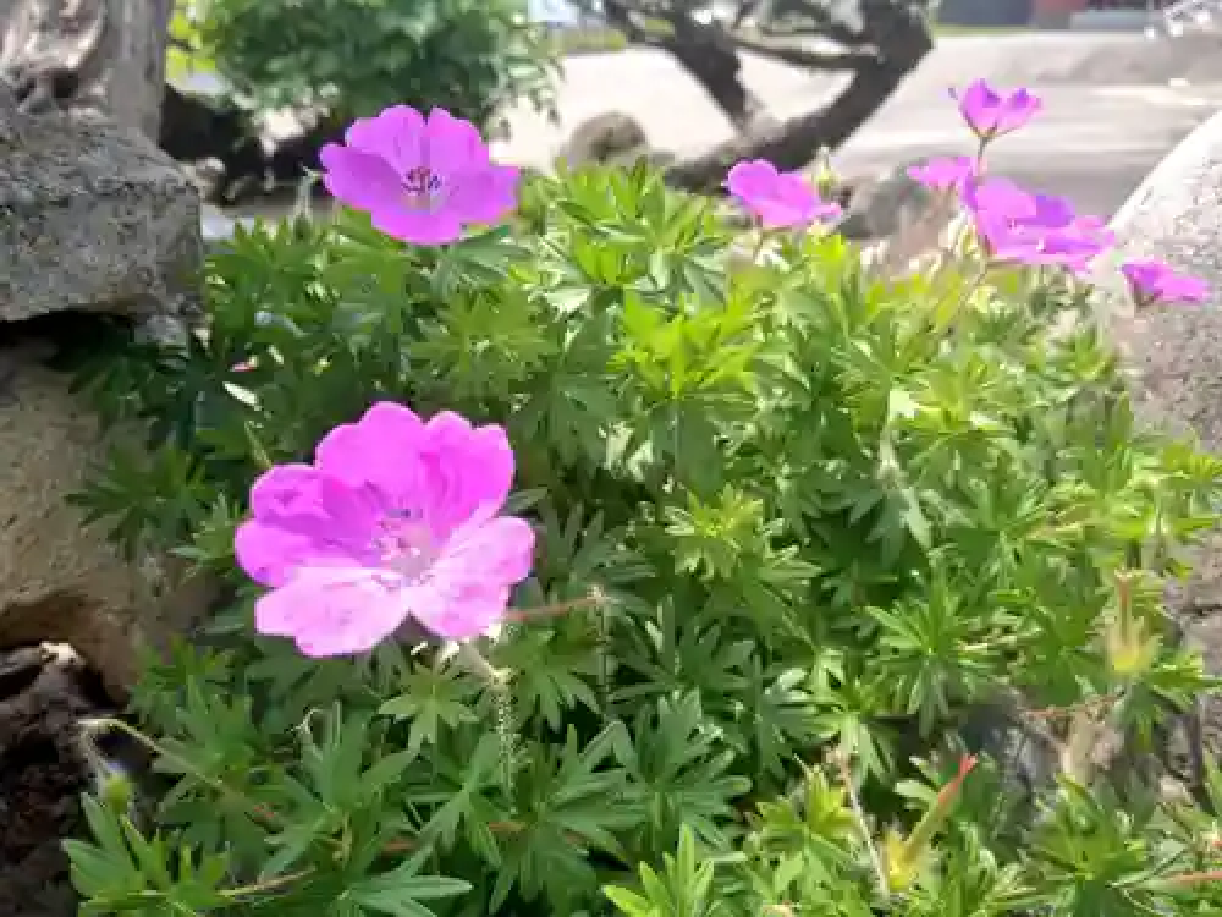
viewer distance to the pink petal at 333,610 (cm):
28.8
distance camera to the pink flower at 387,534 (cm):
29.7
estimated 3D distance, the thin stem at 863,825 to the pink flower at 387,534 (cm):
8.9
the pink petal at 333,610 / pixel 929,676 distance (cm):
11.8
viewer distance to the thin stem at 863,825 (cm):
33.5
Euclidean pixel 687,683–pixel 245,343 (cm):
10.5
